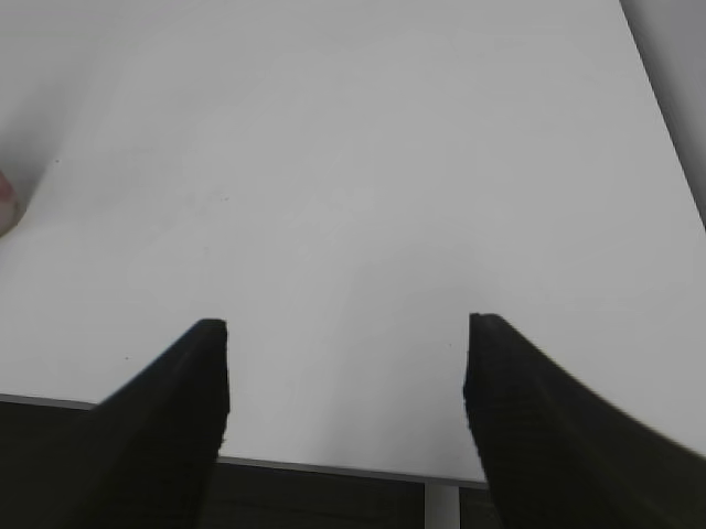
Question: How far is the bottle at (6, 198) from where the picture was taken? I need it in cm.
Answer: Roughly 42.3 cm from the viewpoint.

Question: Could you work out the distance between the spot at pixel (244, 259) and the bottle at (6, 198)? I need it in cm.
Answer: roughly 19.0 cm

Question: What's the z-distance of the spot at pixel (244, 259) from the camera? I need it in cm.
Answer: 42.2 cm, roughly.

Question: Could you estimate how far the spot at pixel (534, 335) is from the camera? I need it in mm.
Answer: I'd say 390 mm.

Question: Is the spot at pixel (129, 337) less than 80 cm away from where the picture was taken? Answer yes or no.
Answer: yes

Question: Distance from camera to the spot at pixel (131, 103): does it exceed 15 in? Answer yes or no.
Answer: yes

